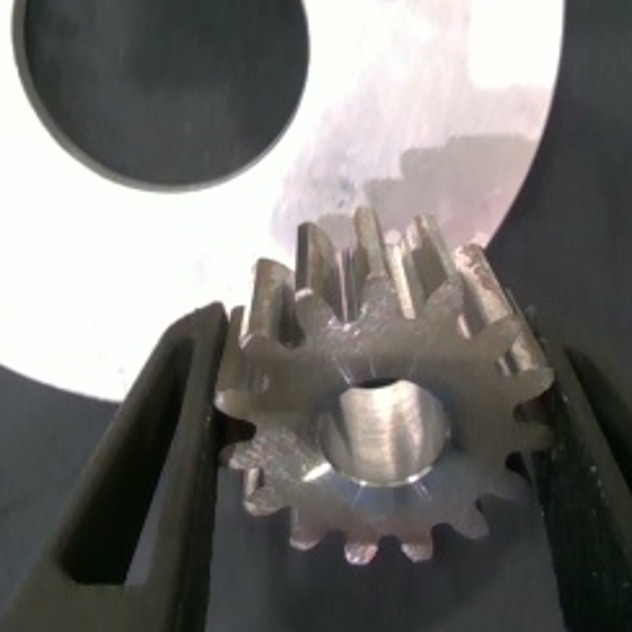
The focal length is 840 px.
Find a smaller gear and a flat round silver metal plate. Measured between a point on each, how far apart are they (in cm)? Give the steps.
Smaller gear: at (384, 415), depth ≈ 11.3 cm
Flat round silver metal plate: at (457, 76), depth ≈ 14.9 cm
Offset across the image ≈ 6.0 cm
Depth offset = 14.9 - 11.3 = 3.6 cm
Distance = √(offset across the image² + depth offset²) = √(6.0² + 3.6²) = 7.0 cm
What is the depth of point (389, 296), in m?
0.098
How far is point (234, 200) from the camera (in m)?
0.157
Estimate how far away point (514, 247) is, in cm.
16.7
